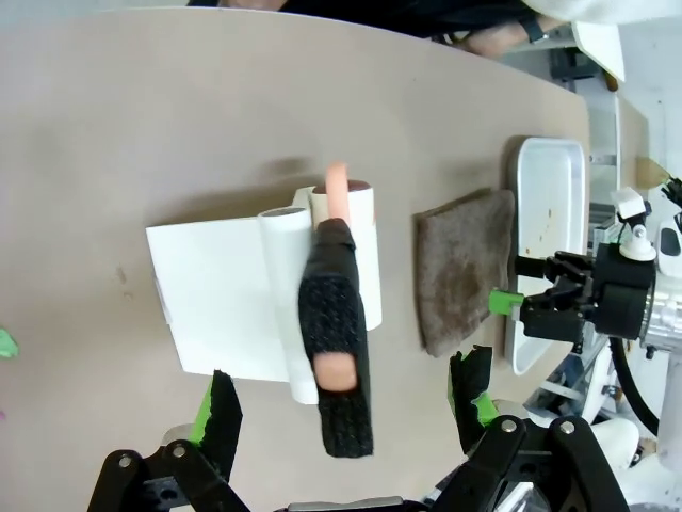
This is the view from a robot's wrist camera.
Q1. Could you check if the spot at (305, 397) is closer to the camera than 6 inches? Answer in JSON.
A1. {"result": false}

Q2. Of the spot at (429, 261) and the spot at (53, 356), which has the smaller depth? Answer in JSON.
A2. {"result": "spot at (53, 356)"}

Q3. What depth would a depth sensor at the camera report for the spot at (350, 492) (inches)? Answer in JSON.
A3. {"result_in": 15.6}

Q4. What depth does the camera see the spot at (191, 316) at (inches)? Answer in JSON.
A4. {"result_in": 9.1}

